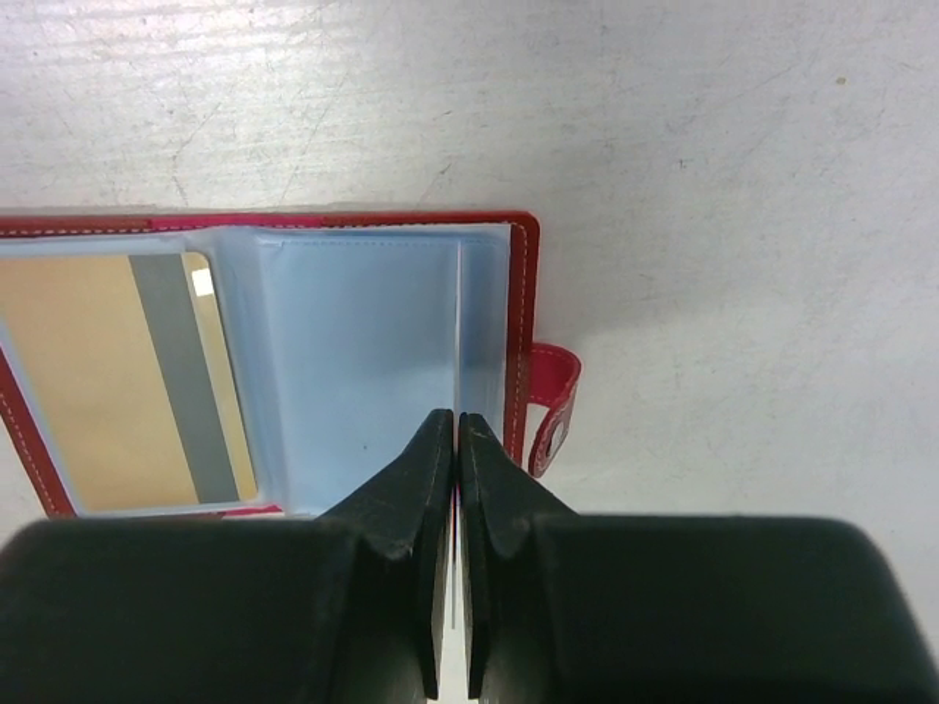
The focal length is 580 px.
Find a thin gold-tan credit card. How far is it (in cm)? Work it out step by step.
Position in the image: (119, 352)
Endpoints: (31, 399), (228, 358)
Apparent size = √((228 - 31)² + (399 - 358)²) = 201 px
Real size ≈ 5.9 cm
Distance = focal length · real size / apparent size = 580 · 5.9 / 201 = 17.0 cm
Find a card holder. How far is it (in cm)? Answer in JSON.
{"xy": [203, 363], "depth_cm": 16.2}
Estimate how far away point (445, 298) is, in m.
0.16
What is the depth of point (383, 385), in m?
0.17
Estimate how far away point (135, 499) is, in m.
0.18
